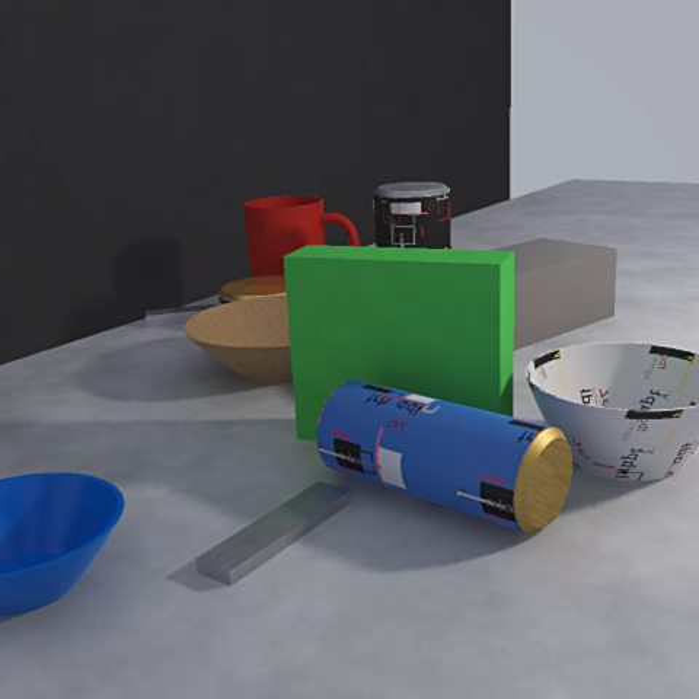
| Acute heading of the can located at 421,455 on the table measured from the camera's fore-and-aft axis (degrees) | 48 |
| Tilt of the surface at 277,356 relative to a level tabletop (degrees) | 49 |
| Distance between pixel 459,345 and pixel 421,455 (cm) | 8 |
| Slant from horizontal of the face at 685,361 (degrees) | 71 |
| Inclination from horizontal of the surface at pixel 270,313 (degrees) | 47 |
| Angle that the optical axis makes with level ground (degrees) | 18 |
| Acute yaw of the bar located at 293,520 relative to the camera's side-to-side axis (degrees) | 54 |
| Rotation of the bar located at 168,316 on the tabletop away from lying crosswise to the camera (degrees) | 12 |
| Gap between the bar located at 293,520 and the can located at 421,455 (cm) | 1 |
